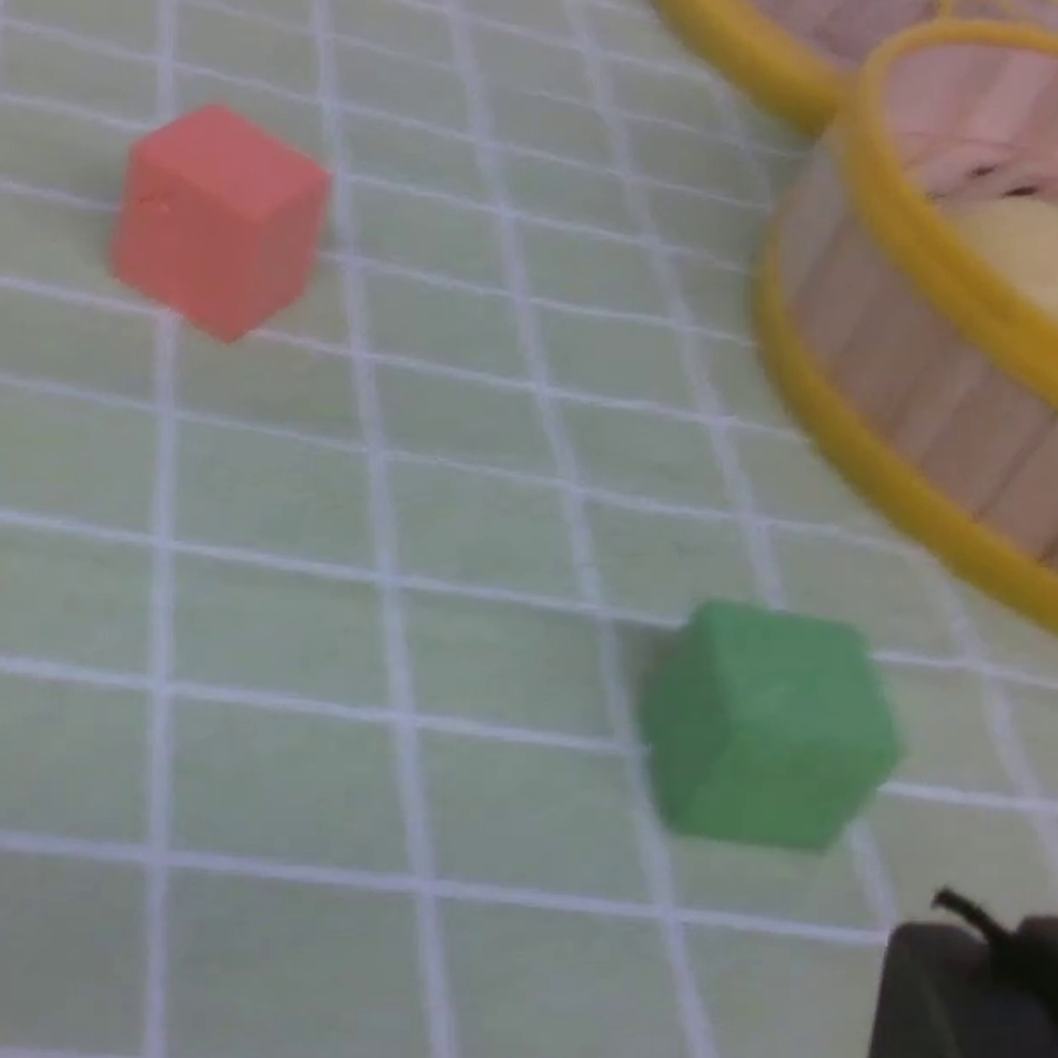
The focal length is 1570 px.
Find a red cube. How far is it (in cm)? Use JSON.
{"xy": [213, 249], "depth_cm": 36.0}
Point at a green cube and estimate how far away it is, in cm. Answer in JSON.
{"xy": [770, 728], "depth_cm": 29.0}
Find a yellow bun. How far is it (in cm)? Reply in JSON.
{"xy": [1041, 246], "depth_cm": 39.8}
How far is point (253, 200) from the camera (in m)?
0.353
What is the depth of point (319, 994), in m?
0.262
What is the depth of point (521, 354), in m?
0.411
